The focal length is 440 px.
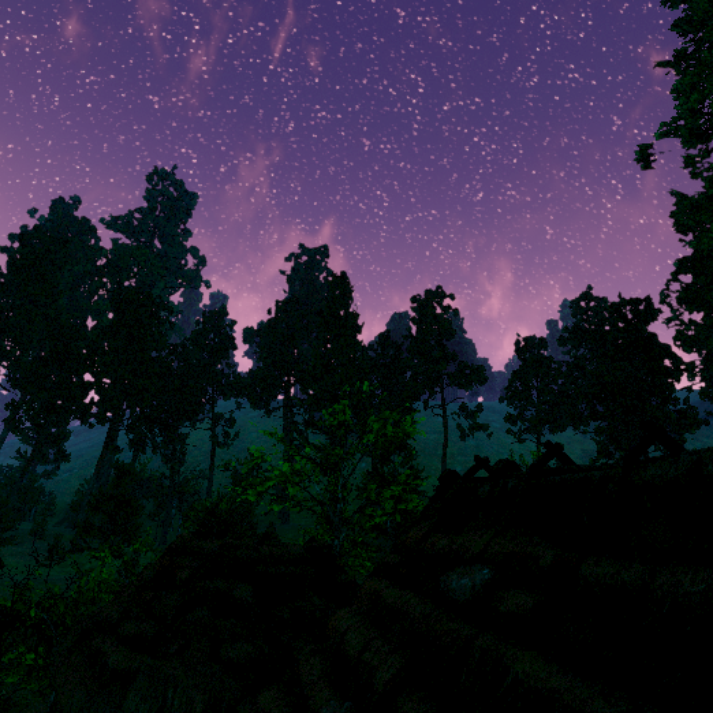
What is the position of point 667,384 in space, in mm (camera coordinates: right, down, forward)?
(27337, 2292, 39448)

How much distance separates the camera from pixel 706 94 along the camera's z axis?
35371 mm

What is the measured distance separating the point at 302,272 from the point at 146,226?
92.1 feet

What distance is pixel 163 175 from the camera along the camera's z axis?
76383 mm

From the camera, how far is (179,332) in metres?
74.7

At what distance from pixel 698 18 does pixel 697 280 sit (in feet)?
73.4

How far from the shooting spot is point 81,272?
65627mm

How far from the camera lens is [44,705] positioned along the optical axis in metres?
16.8

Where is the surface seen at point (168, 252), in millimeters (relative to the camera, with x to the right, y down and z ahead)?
(-33839, -19010, 76664)

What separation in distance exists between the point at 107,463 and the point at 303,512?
2892cm

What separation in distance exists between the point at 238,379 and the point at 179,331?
25044mm

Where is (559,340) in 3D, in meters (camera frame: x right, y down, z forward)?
(25.08, -2.19, 54.93)

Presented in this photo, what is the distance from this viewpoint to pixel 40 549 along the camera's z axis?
4624 cm

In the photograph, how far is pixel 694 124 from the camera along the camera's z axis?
34.8 m

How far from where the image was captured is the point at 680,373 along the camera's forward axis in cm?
3943

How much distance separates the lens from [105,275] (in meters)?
64.1

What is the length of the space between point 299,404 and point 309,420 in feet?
9.88
